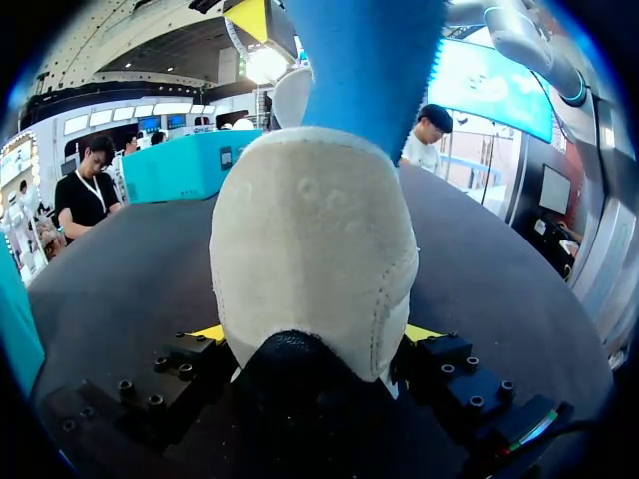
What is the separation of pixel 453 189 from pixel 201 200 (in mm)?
664

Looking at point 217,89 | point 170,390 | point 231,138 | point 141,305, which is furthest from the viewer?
point 217,89

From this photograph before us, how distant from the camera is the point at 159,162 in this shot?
0.34 meters

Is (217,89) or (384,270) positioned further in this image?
(217,89)

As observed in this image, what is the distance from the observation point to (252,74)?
3.34 metres

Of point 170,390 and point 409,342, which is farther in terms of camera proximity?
point 409,342

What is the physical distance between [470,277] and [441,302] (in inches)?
2.52

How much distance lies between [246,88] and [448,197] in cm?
674.4

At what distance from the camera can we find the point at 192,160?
34.1 cm

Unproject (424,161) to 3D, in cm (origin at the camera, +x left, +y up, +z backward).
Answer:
(-72.5, 56.2, -121.9)

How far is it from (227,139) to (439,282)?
1.664 feet

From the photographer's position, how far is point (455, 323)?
0.436 feet

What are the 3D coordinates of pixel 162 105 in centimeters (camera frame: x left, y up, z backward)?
(457.7, 410.0, -390.7)

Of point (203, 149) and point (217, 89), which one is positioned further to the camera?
point (217, 89)

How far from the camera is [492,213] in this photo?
1.207 ft

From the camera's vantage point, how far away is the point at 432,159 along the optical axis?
122.7 centimetres

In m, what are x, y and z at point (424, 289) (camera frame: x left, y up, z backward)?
(-0.097, -0.041, -0.170)

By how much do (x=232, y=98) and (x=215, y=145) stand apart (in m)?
6.61

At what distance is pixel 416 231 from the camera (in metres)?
0.27

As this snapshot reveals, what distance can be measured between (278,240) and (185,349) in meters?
0.06

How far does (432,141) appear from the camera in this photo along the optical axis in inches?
44.69

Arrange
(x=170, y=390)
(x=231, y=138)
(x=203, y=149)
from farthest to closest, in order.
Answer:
(x=231, y=138) → (x=203, y=149) → (x=170, y=390)

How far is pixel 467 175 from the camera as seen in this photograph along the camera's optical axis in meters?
2.19
